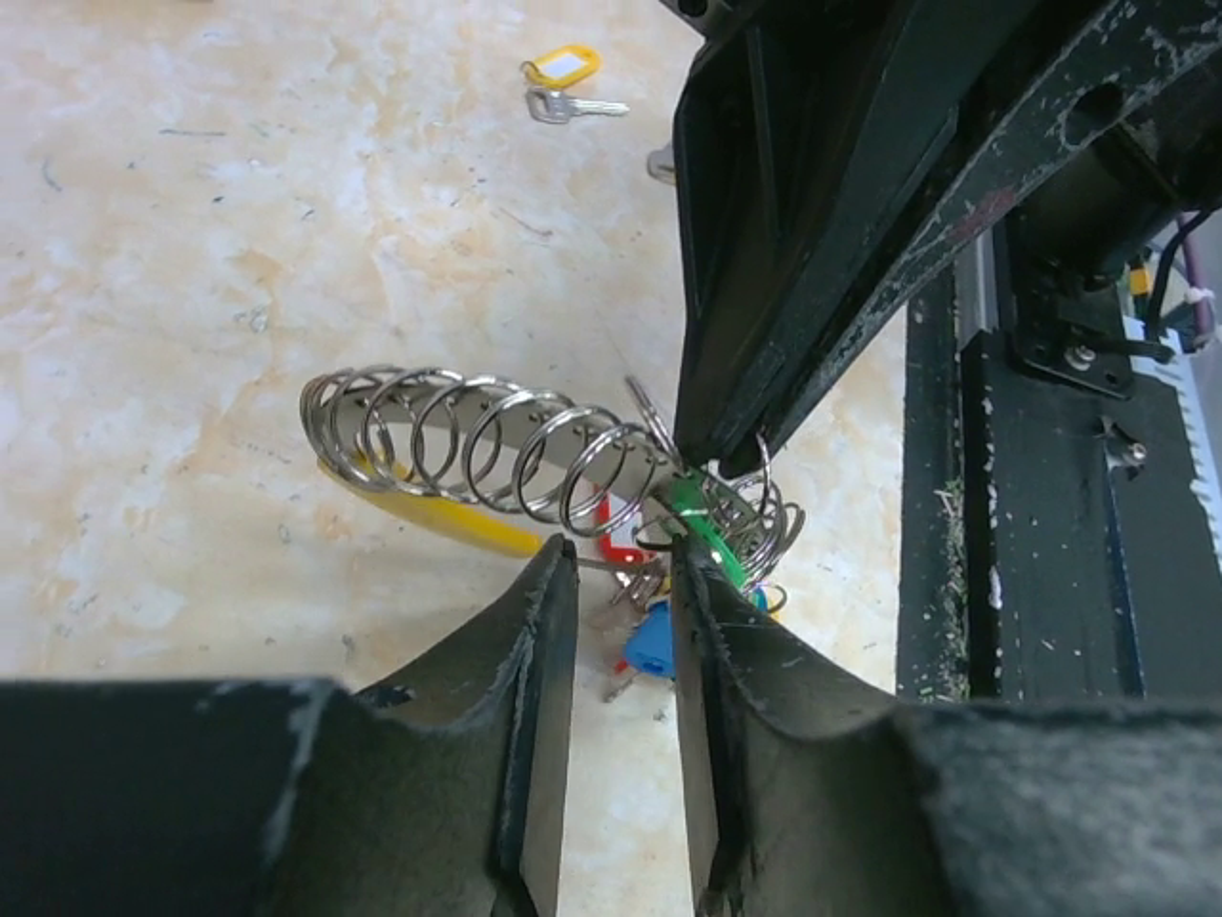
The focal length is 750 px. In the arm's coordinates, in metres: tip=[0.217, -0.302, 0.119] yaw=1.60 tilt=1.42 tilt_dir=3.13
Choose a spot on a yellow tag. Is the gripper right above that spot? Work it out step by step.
Yellow tag: at (566, 65)
Where the gripper would land: (560, 688)
Error right in the image ≈ -0.014 m
Error up in the image ≈ 0.319 m
Image right, in the arm's axes = (cos(yaw), sin(yaw)) = (cos(1.60), sin(1.60)) = (-0.029, 1.000)
Image up, in the arm's axes = (-sin(yaw), cos(yaw)) = (-1.000, -0.029)
Move = error right × image right + error up × image up = -0.014 × (-0.029, 1.000) + 0.319 × (-1.000, -0.029) = (-0.319, -0.023) m
Target = tip + move = (0.217, -0.302) + (-0.319, -0.023) = (-0.102, -0.325) m
Length of the move = √((-0.319)² + (-0.023)²) = 0.320 m
Lined up (within 0.02 m)? 0.320 ≥ 0.02, so no
